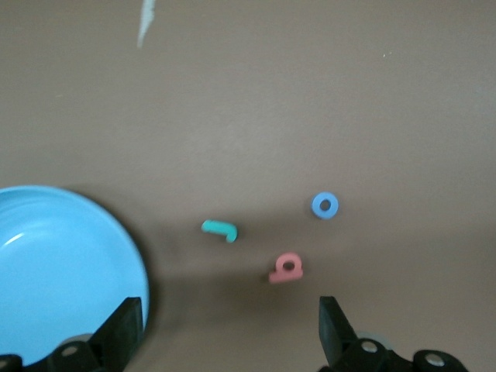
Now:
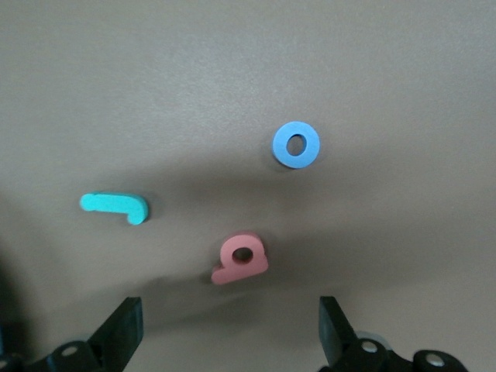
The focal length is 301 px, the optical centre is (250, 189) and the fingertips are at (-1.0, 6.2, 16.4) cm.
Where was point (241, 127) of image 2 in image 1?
[294, 192]
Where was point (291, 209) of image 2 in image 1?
[319, 241]
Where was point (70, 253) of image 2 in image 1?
[189, 255]
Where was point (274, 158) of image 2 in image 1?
[312, 212]
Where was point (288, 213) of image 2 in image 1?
[317, 243]
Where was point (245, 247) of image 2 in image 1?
[290, 261]
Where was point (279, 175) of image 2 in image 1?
[314, 221]
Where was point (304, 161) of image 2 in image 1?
[329, 215]
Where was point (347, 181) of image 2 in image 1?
[353, 228]
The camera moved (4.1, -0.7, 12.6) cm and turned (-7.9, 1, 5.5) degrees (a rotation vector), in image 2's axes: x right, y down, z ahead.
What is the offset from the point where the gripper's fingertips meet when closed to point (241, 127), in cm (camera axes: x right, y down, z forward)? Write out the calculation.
In image 1: (294, 192)
Lens distortion: small
With the camera's turn undone = (294, 192) rotated by (7.9, -1, -5.5) degrees = (287, 146)
Parallax in x = 287 − 241 = 46 px
Pixels from centre = 287 − 250 = 37 px
Depth = (focal length × move right − pixels from centre × move ahead) / parallax = (301 × 4.1 − 37 × 12.6) / 46 = (1234.1 − 466.2) / 46 = 767.9 / 46 = 16.7 cm
Right of the camera = (x − centre x) × depth / focal length = (241 − 250) × 16.7 / 301 = -0.5 cm
Down from the camera = (y − centre y) × depth / focal length = (127 − 189) × 16.7 / 301 = -3.4 cm
From the fingertips = (right, down, depth) − fingertips = (-0.5, -3.4, 16.7) − (-1.0, 6.2, 16.4) = (0.5, -9.6, 0.3) cm
If I closed now, would that point be between the fingertips? no
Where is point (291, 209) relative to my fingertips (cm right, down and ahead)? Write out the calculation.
In image 1: (319, 241)
Lens distortion: small
With the camera's turn undone = (319, 241) rotated by (7.9, -1, -5.5) degrees = (315, 192)
Parallax in x = 315 − 291 = 24 px
Pixels from centre = 315 − 250 = 65 px
Depth = (focal length × move right − pixels from centre × move ahead) / parallax = (301 × 4.1 − 65 × 12.6) / 24 = (1234.1 − 819) / 24 = 415.1 / 24 = 17.3 cm
Right of the camera = (x − centre x) × depth / focal length = (291 − 250) × 17.3 / 301 = 2.4 cm
Down from the camera = (y − centre y) × depth / focal length = (209 − 189) × 17.3 / 301 = 1.1 cm
From the fingertips = (right, down, depth) − fingertips = (2.4, 1.1, 17.3) − (-1.0, 6.2, 16.4) = (3.4, -5.1, 0.9) cm
If I closed now, would that point be between the fingertips? no
